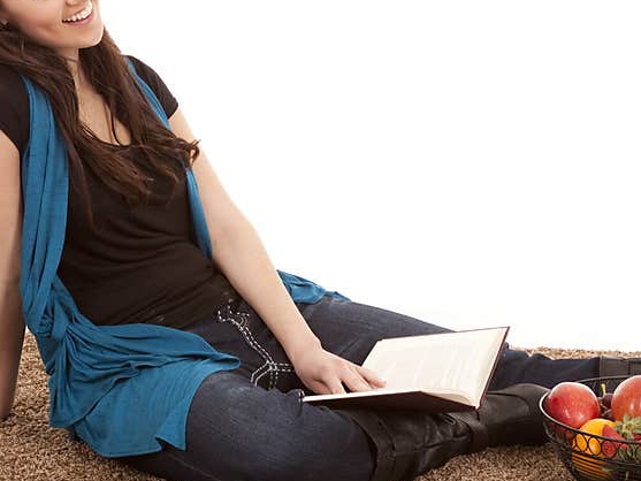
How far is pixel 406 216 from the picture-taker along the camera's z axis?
386cm

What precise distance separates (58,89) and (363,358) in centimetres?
68

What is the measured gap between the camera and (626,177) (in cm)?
411

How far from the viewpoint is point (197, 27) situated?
482cm

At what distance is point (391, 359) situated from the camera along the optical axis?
6.59 feet

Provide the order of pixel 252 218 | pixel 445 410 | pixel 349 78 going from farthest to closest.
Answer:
pixel 349 78, pixel 252 218, pixel 445 410

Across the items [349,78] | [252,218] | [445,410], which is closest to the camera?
[445,410]

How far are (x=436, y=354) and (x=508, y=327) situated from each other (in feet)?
0.42

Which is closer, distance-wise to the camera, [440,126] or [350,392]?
[350,392]

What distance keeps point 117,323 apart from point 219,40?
294 cm

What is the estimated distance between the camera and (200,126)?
15.0 ft

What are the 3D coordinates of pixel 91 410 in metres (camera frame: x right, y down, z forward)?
(-0.36, 0.27, 2.00)

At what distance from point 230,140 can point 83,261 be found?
247cm

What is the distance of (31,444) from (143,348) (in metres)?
0.28

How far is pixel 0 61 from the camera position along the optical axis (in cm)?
194

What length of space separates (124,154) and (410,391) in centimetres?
63

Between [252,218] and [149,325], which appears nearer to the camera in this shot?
[149,325]

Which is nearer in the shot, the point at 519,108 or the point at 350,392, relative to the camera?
the point at 350,392

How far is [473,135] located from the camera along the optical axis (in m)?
4.41

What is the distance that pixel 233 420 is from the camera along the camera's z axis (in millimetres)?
1801

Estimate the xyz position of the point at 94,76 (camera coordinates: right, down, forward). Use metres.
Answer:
(-0.37, -0.27, 2.06)

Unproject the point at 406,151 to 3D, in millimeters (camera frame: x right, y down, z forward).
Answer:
(303, -313, 4341)

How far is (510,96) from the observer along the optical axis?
15.1 feet
